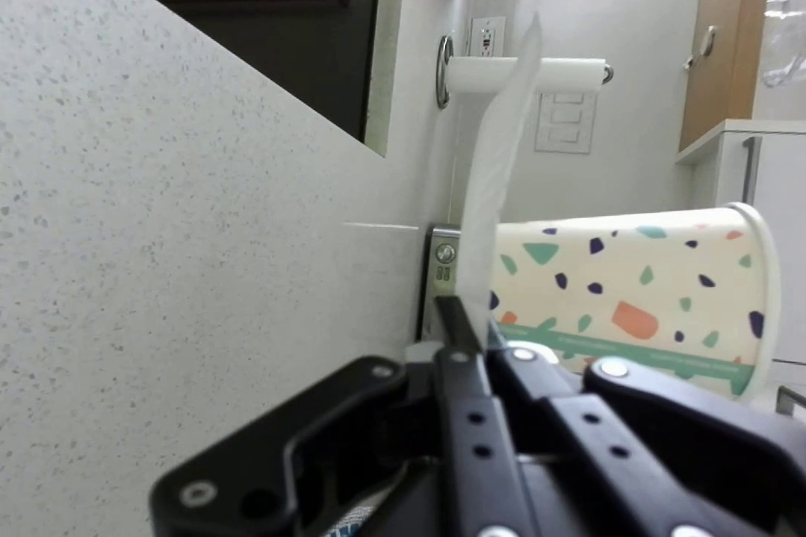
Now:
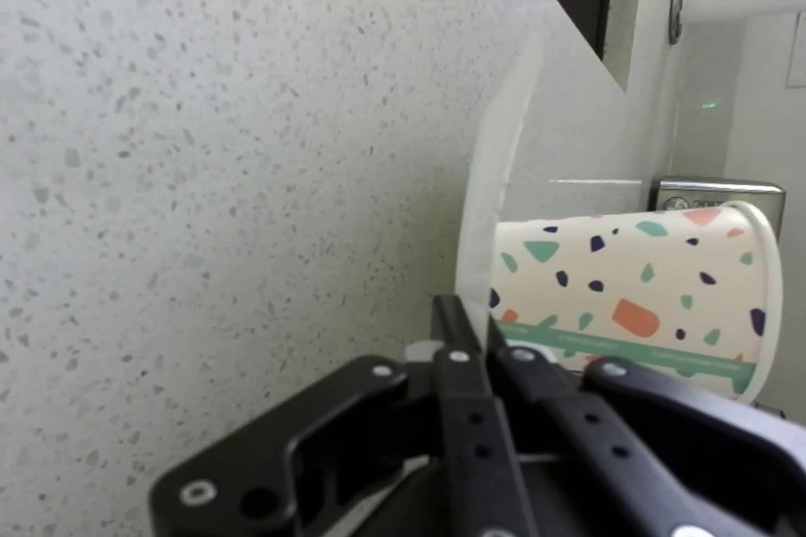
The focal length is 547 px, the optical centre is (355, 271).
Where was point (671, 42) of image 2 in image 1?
[439, 107]
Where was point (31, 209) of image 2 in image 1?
out of view
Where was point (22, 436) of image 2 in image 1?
out of view
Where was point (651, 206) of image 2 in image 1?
[426, 251]
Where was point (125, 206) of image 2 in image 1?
out of view
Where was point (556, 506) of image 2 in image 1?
on the gripper
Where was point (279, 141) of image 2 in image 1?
out of view
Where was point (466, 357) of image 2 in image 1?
on the gripper
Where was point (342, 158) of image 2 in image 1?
out of view
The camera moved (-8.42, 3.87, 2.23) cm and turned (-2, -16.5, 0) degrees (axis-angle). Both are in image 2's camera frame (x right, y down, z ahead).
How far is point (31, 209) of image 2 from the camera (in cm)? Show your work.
Match in image 1: out of view, so can't triangulate
Depth ≈ 11.8 cm
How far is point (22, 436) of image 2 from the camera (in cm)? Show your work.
Match in image 1: out of view, so can't triangulate
Depth ≈ 12.2 cm
